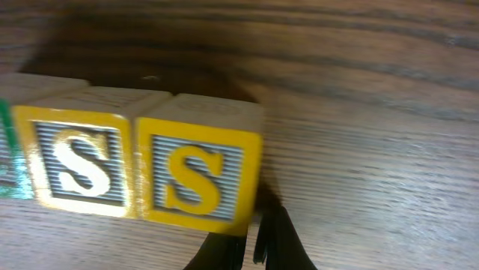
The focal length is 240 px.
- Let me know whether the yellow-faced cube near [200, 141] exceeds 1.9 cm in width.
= Yes
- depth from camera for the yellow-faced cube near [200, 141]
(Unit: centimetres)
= 5.9
